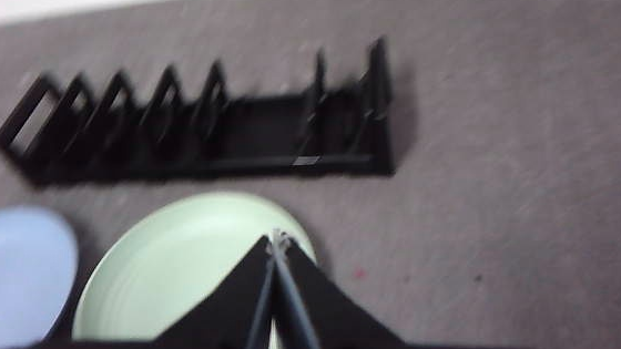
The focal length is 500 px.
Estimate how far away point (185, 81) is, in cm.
64.8
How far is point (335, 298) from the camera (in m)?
0.095
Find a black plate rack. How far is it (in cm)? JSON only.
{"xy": [317, 130], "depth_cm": 50.3}
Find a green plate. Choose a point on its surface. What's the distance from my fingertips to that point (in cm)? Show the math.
Where the fingertips would meet: at (280, 246), depth ≈ 13.4 cm
Green plate: at (172, 259), depth ≈ 45.8 cm
Ahead = object depth − fingertip depth = 45.8 − 13.4 = 32.4 cm
Right of the fingertips ≈ -9.9 cm
Down from the fingertips ≈ 7.5 cm
Total distance = √(ahead² + right² + down²) = √(32.4² + (-9.9)² + 7.5²) = 34.7 cm
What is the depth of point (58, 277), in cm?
47.3
